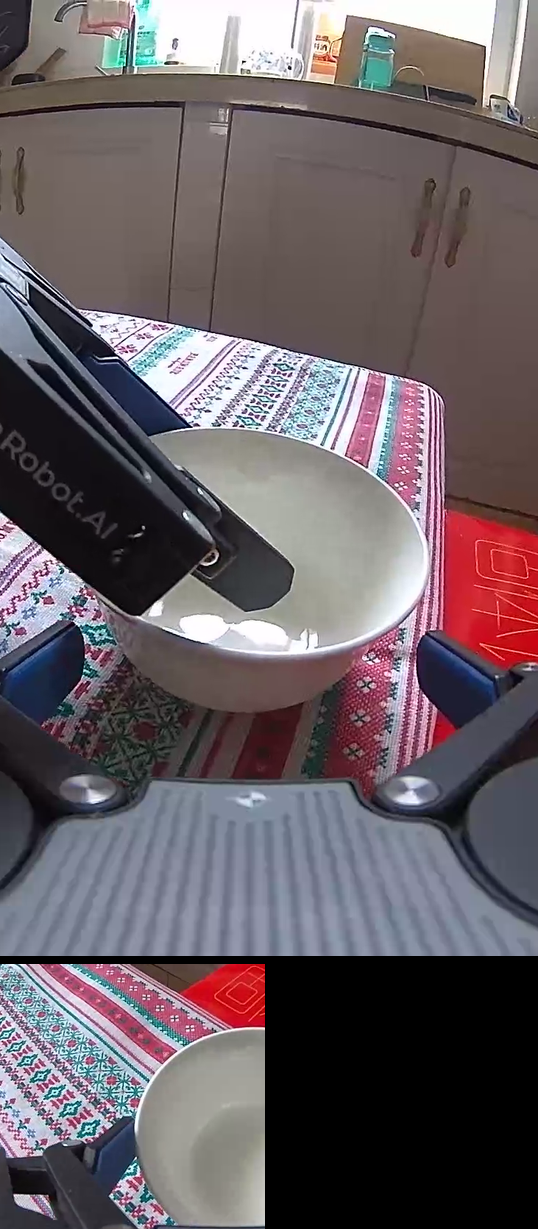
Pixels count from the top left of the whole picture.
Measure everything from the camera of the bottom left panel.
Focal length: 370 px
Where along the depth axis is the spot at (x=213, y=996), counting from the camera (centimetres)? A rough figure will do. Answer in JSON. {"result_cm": 28}
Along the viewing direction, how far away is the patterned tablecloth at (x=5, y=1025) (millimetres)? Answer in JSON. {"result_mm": 275}
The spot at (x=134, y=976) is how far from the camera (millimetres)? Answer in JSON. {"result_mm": 284}
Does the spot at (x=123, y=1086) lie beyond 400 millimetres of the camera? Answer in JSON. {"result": false}
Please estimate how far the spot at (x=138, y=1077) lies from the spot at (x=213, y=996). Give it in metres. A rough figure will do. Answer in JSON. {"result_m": 0.10}
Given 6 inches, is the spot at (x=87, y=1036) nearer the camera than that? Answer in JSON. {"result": false}
